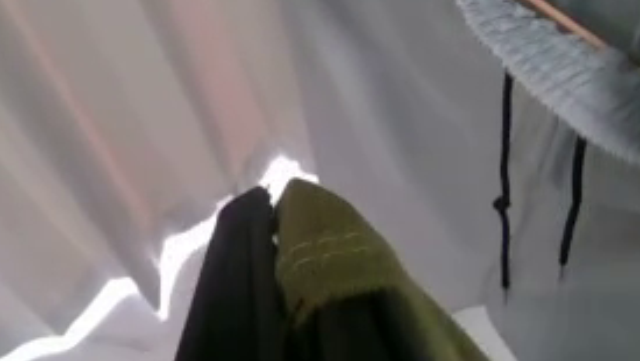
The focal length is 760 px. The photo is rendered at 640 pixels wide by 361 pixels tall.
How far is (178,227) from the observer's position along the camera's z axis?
142.7cm

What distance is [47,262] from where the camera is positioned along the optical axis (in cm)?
124.7

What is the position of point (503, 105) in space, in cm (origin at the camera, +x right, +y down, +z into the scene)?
(9.4, -3.8, 41.7)

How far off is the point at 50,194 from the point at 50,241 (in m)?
0.10

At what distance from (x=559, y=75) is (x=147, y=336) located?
45.55 inches

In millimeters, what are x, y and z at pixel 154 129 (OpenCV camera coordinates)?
(-269, -82, 1224)

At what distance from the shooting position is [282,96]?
133.9cm

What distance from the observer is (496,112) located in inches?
16.91

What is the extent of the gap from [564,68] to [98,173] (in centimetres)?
97.0

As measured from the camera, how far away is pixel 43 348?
136.0 centimetres

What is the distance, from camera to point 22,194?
3.691 ft

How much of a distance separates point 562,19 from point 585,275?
0.19m

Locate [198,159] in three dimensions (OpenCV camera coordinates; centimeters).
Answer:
(-21.4, -3.5, 133.4)

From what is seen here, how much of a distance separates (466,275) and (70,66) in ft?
2.32

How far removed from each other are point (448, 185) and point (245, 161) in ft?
3.16

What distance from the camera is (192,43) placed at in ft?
3.82

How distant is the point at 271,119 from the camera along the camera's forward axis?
4.549 ft

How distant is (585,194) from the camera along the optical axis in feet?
1.40
